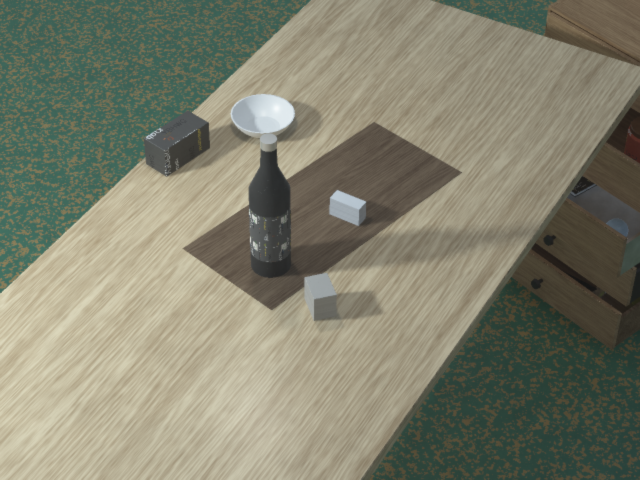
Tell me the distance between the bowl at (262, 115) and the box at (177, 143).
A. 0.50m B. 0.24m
B
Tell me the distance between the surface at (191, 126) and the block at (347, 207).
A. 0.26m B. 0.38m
B
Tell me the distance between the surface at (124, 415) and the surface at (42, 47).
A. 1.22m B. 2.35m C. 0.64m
B
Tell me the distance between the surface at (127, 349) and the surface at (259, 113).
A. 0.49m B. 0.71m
B
